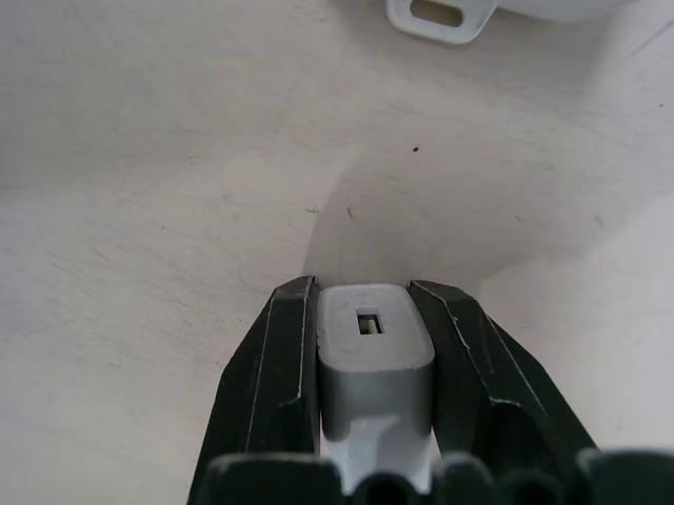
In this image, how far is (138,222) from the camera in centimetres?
10.1

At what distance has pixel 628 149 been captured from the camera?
92 millimetres

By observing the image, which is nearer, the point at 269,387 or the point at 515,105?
the point at 269,387

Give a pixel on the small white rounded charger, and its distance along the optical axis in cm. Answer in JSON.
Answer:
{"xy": [374, 363], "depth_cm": 7.4}

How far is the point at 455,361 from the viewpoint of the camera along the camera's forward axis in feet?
0.23

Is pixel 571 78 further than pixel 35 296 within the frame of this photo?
No

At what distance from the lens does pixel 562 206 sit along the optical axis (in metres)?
0.10

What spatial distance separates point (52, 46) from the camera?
89mm

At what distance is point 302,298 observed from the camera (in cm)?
8.3

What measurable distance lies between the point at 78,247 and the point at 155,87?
45 millimetres

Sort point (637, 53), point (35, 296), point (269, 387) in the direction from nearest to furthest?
1. point (269, 387)
2. point (637, 53)
3. point (35, 296)

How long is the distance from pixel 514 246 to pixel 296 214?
0.172ft

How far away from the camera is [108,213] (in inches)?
3.97

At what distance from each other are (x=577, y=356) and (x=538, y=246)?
0.113 ft

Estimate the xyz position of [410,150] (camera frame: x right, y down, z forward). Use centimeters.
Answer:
(1.8, -2.2, 9.3)

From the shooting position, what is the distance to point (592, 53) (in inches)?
3.31

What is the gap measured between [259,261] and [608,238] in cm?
8.4

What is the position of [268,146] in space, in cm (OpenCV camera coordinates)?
(-1.4, -2.3, 9.4)
